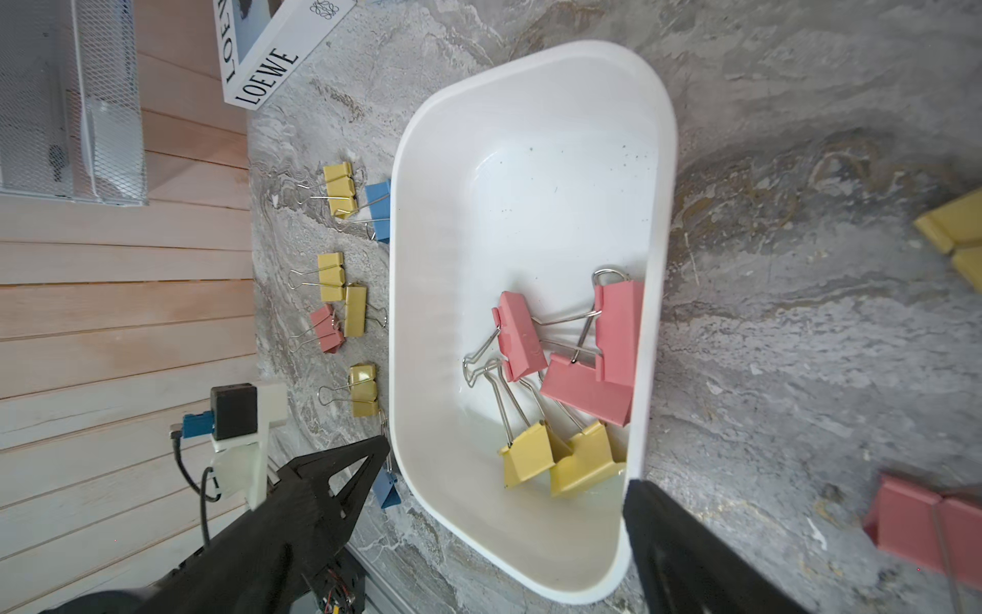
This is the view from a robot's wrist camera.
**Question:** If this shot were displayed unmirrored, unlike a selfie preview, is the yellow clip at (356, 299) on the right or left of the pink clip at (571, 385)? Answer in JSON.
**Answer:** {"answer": "left"}

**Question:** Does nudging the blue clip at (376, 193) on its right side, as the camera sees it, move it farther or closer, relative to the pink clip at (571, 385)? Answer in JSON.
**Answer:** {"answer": "farther"}

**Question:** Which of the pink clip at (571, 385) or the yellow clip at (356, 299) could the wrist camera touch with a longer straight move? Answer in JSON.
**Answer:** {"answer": "the yellow clip"}

